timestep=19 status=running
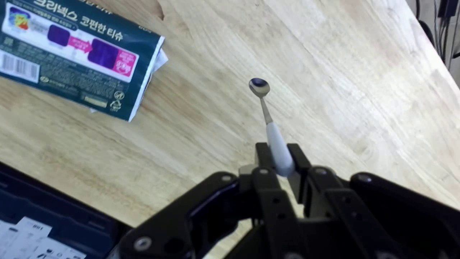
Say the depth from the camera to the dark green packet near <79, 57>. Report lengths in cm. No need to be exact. 29
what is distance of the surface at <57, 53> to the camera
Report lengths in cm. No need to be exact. 28
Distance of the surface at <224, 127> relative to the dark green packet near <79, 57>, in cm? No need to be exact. 20
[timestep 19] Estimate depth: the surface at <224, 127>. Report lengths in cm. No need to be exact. 38
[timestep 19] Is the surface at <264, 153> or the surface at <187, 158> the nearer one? surface at <264, 153>
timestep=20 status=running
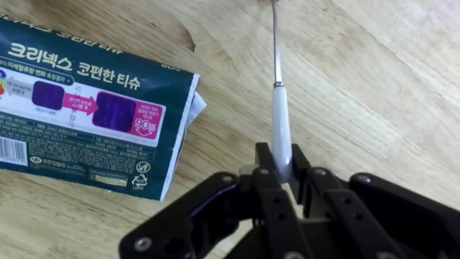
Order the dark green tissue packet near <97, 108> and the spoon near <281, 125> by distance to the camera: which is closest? spoon
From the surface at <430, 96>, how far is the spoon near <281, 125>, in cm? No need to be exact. 19
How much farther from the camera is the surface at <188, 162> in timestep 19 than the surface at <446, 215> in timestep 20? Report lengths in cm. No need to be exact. 30
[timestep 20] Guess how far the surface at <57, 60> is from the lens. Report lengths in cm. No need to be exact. 18
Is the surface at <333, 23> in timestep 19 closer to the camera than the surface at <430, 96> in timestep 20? no
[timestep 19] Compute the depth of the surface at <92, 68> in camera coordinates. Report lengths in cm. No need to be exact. 29
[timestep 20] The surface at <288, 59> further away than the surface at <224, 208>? yes
